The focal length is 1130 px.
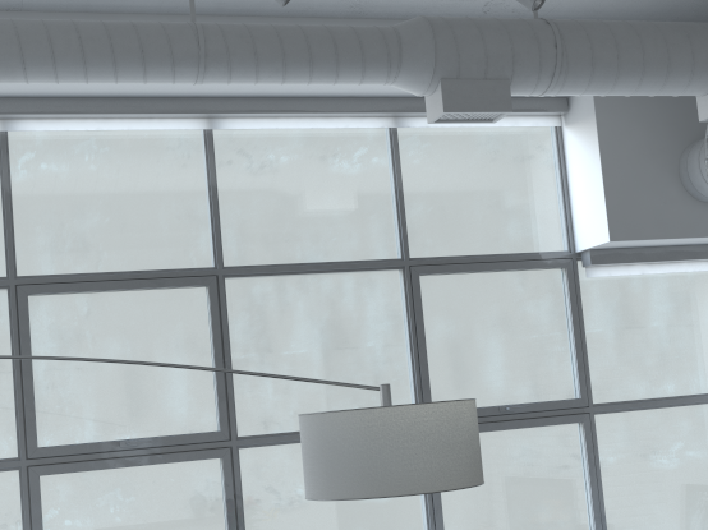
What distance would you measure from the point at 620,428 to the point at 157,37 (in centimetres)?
2383

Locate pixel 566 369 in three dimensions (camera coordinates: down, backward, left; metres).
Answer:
(2.41, -26.09, -4.88)

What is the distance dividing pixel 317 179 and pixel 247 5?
1960cm

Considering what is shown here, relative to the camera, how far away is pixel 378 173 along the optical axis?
25.3 meters

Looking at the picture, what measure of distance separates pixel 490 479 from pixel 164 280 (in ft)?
68.0

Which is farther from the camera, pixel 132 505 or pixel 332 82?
pixel 132 505

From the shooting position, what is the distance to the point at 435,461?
2.53 meters

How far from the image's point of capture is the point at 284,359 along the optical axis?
2267cm

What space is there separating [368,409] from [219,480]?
61.8ft

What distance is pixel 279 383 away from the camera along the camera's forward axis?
894 inches

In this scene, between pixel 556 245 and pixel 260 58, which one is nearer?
pixel 260 58

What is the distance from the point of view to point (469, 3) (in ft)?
16.7

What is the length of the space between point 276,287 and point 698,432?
11.5 metres

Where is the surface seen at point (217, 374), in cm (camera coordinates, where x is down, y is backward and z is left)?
(49, -503, 61)

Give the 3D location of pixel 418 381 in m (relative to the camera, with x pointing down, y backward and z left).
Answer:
(0.55, -5.33, -0.30)

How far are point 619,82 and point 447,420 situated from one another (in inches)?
102

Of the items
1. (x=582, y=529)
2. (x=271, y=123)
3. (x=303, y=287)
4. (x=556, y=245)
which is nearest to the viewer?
(x=271, y=123)

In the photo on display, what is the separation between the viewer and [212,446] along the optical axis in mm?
4971

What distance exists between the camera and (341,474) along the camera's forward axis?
2.54 meters

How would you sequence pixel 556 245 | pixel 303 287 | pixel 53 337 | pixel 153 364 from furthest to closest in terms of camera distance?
pixel 556 245 → pixel 303 287 → pixel 53 337 → pixel 153 364

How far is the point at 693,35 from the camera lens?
4822 mm

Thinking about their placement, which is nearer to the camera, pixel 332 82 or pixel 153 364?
pixel 153 364

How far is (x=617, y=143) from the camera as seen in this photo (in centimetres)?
550
